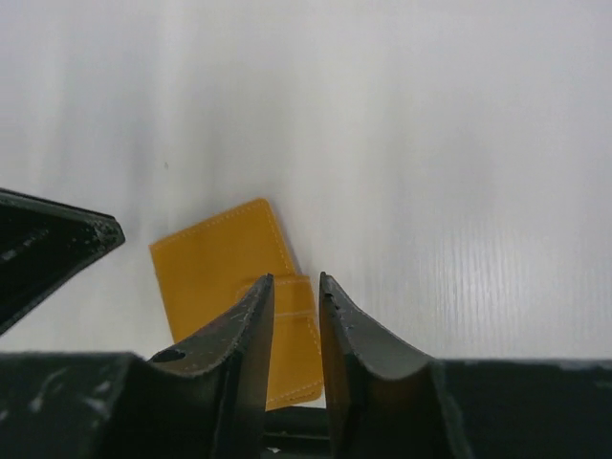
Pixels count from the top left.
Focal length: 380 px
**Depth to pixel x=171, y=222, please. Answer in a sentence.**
Along the camera's viewing axis, pixel x=171, y=222 is 22.6 cm out.

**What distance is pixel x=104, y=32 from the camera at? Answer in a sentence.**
Pixel x=104, y=32 has a depth from the camera of 24.8 cm.

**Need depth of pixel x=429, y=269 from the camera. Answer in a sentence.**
Relative to the camera, pixel x=429, y=269 sits at a depth of 20.0 cm.

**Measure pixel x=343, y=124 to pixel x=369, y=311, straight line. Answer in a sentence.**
The distance from pixel x=343, y=124 to pixel x=369, y=311 is 10.6 cm.

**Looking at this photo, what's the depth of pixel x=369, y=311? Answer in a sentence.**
Pixel x=369, y=311 appears at a camera distance of 20.3 cm.

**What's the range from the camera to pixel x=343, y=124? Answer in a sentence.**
The distance from the camera to pixel x=343, y=124 comes out to 21.6 cm.

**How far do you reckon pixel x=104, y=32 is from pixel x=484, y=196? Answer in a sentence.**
Pixel x=104, y=32 and pixel x=484, y=196 are 26.2 cm apart.

